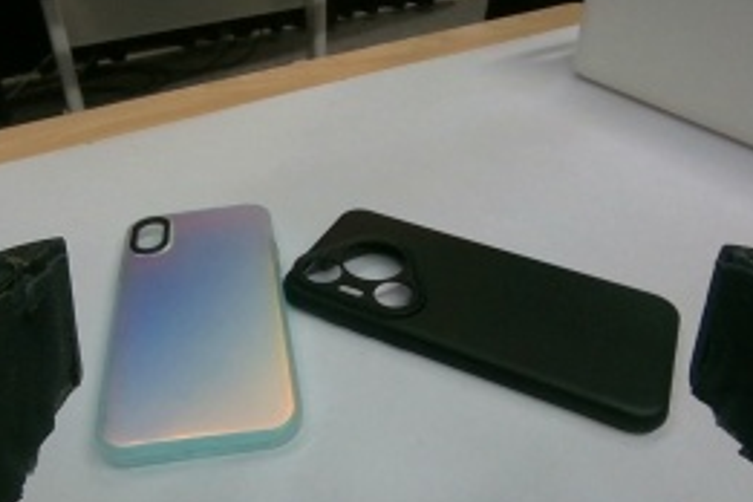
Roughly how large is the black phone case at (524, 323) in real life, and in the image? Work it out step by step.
True span ~ 16.0 cm
Edge pixels: (306, 251), (670, 372)
Span in the image = sqrt((670 - 306)**2 + (372 - 251)**2) = 384 px
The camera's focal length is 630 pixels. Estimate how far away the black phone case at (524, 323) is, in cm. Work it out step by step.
Depth = focal length * true span / span in the image = 630 * 16.0 / 384 = 26.2 cm
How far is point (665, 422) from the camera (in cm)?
23.5
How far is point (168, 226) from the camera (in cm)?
31.7
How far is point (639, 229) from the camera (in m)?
0.336
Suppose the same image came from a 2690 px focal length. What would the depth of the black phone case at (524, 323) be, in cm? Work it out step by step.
Depth = focal length * true span / span in the image = 2690 * 16.0 / 384 = 112.1 cm
